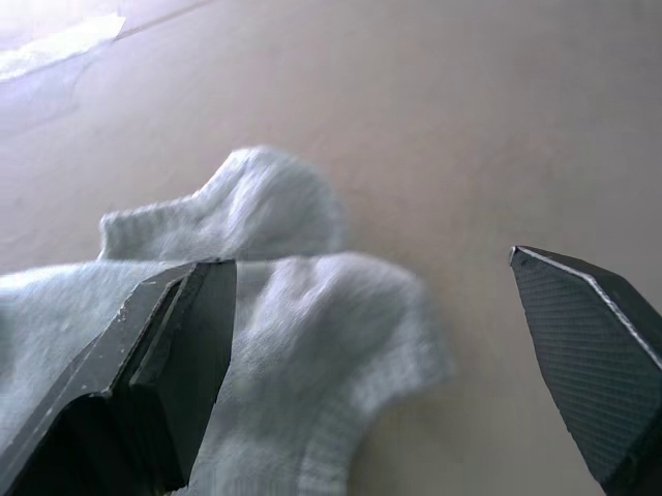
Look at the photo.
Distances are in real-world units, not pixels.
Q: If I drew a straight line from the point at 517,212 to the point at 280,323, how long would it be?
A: Just about 4.0 inches.
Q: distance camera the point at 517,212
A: Its depth is about 6.1 inches.
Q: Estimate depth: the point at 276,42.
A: 8.5 inches, roughly.
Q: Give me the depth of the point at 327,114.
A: 7.4 inches.
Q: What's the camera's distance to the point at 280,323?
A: The camera is 4.6 inches from the point at 280,323.
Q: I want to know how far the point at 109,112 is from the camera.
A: 8.0 inches, roughly.
